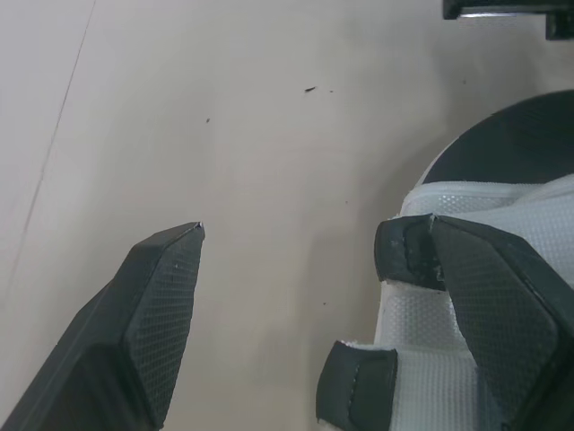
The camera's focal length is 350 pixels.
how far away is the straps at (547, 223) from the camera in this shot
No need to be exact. ~9 cm
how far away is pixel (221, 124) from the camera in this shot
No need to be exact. ~18 cm
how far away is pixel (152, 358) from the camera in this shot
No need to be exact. ~6 cm
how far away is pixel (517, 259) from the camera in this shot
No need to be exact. ~7 cm
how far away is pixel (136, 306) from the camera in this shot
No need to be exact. ~6 cm
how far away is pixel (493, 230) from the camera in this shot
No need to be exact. ~8 cm
